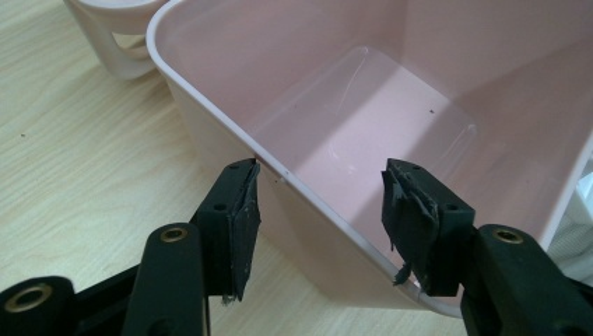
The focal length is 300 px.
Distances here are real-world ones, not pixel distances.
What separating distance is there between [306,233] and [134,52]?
210 mm

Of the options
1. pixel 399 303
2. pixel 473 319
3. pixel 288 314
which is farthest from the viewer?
pixel 288 314

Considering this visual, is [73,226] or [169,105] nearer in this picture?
[73,226]

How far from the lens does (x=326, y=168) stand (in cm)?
23.7

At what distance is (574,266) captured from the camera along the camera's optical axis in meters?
0.23

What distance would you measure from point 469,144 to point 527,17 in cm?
10.0

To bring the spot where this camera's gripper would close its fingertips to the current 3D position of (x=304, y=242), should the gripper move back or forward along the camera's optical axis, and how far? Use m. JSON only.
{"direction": "forward", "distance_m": 0.025}

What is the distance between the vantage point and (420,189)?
8.1cm

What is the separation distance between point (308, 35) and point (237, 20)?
0.08 m

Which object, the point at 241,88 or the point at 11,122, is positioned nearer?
the point at 241,88

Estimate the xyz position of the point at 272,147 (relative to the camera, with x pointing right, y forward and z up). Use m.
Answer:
(-0.019, 0.239, 0.016)

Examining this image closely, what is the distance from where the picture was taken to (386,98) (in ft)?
0.89

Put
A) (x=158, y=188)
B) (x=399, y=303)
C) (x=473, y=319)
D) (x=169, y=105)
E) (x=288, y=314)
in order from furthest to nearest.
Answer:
(x=169, y=105)
(x=158, y=188)
(x=288, y=314)
(x=399, y=303)
(x=473, y=319)

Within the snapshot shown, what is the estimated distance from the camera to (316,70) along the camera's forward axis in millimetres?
274

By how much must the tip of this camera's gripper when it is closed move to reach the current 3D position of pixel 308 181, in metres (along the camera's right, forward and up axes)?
(-0.001, 0.118, -0.003)

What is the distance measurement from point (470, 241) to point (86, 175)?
24.2 cm

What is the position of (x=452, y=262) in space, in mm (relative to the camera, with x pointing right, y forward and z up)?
(38, 73, -23)

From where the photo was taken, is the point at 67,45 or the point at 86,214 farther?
the point at 67,45

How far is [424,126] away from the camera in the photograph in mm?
263

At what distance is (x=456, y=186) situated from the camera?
0.791 feet

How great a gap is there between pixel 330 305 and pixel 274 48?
175 mm

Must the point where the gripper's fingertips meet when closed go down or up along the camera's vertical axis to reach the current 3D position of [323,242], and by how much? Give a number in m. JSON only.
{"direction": "down", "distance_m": 0.018}

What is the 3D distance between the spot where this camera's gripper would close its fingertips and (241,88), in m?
0.12

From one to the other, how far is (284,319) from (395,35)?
0.25m

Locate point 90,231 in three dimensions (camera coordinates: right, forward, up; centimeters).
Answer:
(-13.8, 20.2, -4.2)

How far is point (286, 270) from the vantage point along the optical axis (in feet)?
0.67

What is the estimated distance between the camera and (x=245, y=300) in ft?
0.64
